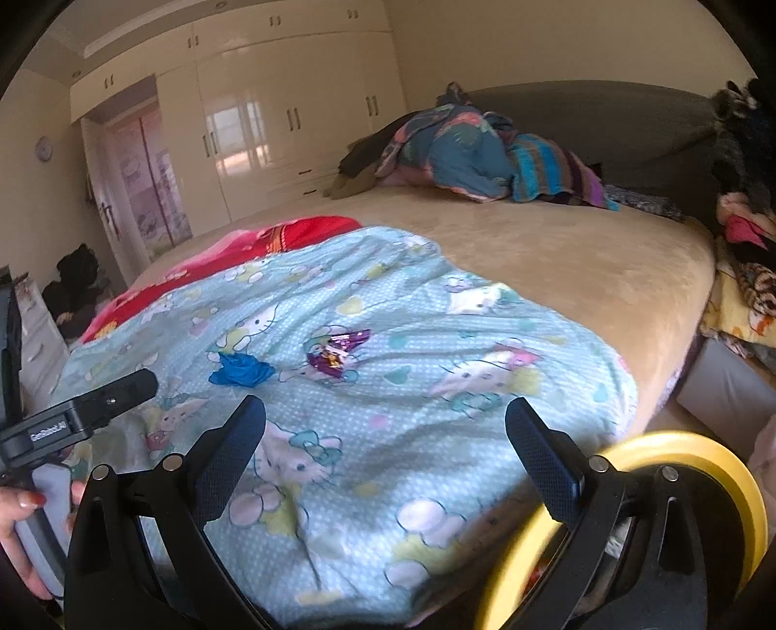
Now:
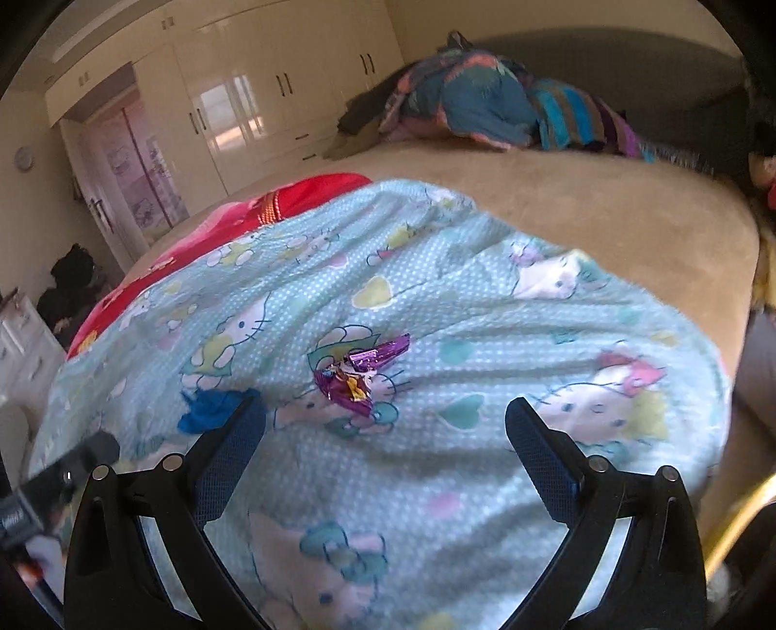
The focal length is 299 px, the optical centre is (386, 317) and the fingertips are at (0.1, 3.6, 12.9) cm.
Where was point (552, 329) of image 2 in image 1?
[462, 330]
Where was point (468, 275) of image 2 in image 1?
[416, 298]
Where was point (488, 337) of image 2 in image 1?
[419, 333]
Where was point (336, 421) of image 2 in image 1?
[319, 380]
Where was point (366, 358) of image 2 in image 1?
[341, 339]
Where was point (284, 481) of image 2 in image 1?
[283, 407]
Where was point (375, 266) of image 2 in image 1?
[355, 290]
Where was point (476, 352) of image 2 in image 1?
[410, 341]
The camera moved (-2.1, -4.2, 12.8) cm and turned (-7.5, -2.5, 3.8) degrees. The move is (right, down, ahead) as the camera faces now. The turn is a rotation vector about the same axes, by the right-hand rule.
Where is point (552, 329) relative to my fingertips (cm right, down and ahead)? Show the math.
Same point in image 1: (462, 330)
Lens distortion: too large to triangulate
Depth ≈ 19.2 cm
Right of the camera ≈ 12.0 cm
Down from the camera ≈ 0.9 cm
From the fingertips = (right, down, depth) - fingertips = (12.0, 0.9, 19.2) - (0.1, 3.6, 12.9) = (11.9, -2.7, 6.3) cm
Between the fingers? no
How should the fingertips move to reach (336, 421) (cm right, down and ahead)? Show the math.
Same point in image 1: (319, 380)
Lens distortion: small
Without the rotation = (319, 380) rotated by (7.5, 2.5, -3.8) degrees = (337, 343)
Disparity in y = 343 - 421 = -78 px
Pixels from centre = 343 - 317 = 26 px
Depth = (focal length · move down - pixels from centre · move ahead) / disparity = (299 · (-4.2) - 26 · 12.8) / (-78) = (-1255.8 - 332.8) / (-78) = -1588.6 / (-78) = 20.4 cm
Right of the camera ≈ -3.6 cm
Down from the camera ≈ 7.5 cm
From the fingertips = (right, down, depth) - fingertips = (-3.6, 7.5, 20.4) - (0.1, 3.6, 12.9) = (-3.7, 3.9, 7.5) cm
Between the fingers? no
